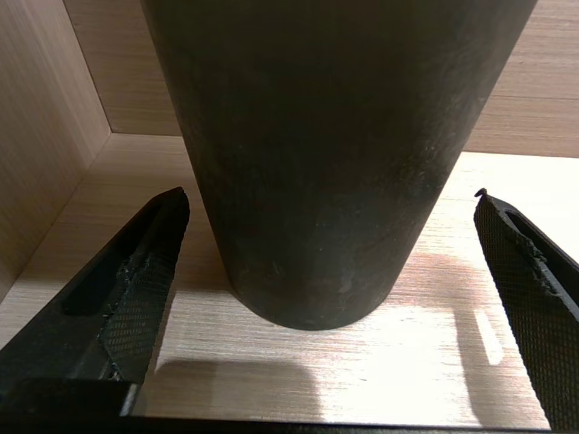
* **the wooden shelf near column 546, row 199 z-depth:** 17.7 cm
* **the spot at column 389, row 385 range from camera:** 11.3 cm
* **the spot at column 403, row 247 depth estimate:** 10.1 cm
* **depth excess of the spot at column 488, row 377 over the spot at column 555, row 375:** 3.7 cm
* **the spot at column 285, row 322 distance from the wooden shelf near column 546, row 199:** 13.9 cm
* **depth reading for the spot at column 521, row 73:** 16.8 cm
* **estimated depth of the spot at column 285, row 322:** 12.3 cm
